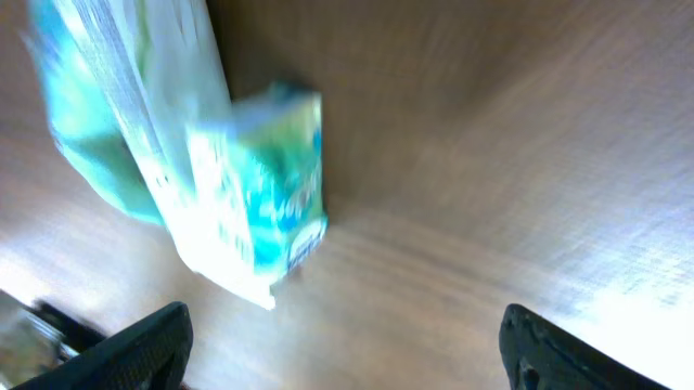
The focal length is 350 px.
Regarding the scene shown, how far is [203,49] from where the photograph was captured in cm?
14.2

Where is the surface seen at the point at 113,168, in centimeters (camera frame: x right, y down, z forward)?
(-12.2, -1.3, 18.4)

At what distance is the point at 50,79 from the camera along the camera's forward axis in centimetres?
16.1

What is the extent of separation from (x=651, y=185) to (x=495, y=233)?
0.052m

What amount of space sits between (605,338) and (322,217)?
13.0cm

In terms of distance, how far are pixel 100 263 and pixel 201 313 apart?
141mm

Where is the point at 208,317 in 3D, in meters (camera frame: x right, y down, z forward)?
(-0.115, 0.106, 0.299)

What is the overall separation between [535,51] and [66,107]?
0.646 ft

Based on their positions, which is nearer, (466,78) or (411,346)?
(466,78)

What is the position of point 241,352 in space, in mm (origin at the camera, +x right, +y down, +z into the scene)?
(-89, 138, 303)

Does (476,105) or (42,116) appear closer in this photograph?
(476,105)

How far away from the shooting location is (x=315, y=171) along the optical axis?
154 millimetres

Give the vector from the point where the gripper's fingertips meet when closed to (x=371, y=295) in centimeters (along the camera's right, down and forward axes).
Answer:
(1.5, 2.1, 9.8)

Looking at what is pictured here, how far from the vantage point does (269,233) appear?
13.7cm

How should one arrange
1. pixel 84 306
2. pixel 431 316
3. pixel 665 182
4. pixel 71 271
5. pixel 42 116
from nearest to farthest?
pixel 665 182 < pixel 431 316 < pixel 42 116 < pixel 71 271 < pixel 84 306

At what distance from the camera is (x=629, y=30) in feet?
0.315

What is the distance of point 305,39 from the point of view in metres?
0.140

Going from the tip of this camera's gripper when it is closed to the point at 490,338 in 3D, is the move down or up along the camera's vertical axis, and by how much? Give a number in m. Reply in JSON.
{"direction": "down", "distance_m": 0.035}

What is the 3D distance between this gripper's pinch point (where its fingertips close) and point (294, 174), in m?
0.063

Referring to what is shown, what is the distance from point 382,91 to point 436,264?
8.2 centimetres

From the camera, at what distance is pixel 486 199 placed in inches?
5.40

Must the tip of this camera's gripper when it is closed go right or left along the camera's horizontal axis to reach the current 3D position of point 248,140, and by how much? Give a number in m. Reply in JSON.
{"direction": "left", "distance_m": 0.032}

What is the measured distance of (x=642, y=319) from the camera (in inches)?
5.17

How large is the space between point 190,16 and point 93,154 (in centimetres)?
9.4

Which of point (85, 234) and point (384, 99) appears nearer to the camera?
point (384, 99)

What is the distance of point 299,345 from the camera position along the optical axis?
0.828 ft

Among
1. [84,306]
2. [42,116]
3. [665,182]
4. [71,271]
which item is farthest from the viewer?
[84,306]
